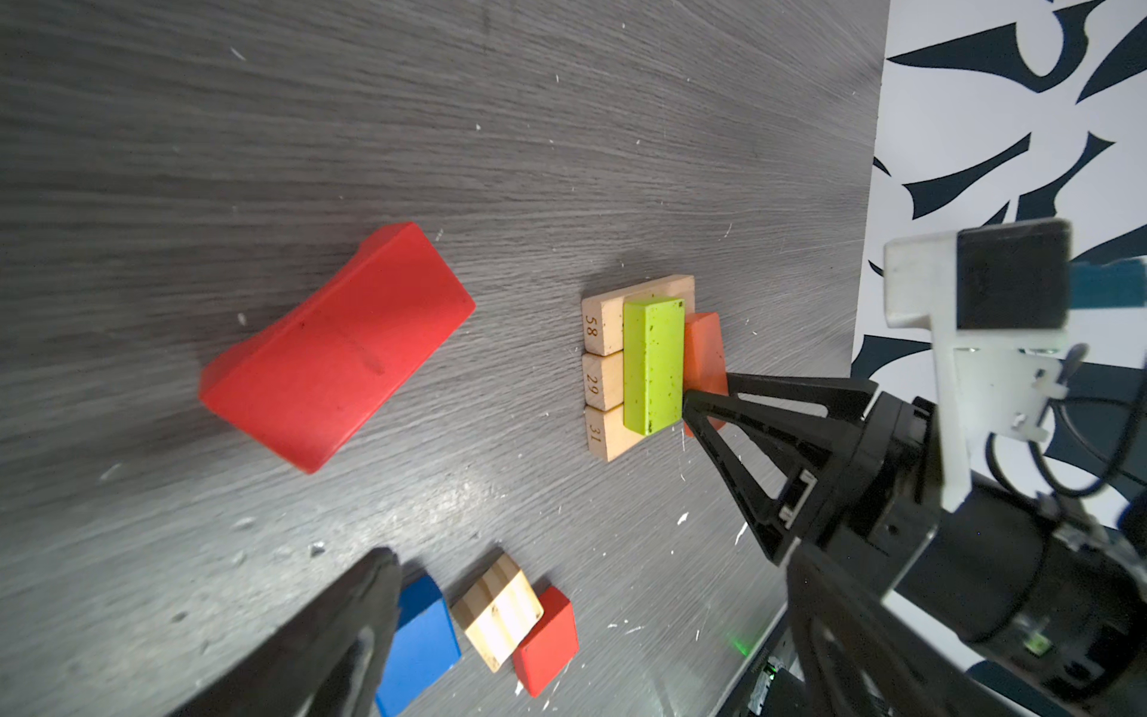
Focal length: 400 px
In standard image pixel coordinates, would the check x(the lime green block at 655,319) < x(the red arch block at 296,384) pass?
A) no
B) yes
A) no
With x increasing rightward in the image, would sorting the list [the lime green block at 655,319, the red arch block at 296,384] by descending x leave it unchanged?
A) yes
B) no
A) yes
If a radar at the camera scanned the scene, which of the lime green block at 655,319 or the red arch block at 296,384 would give the shorter echo delay?
A) the lime green block
B) the red arch block
B) the red arch block
Suppose you list the objects from nearest to farthest relative to the camera. Is the red arch block at 296,384 listed later than the lime green block at 655,319?
A) no
B) yes
A) no
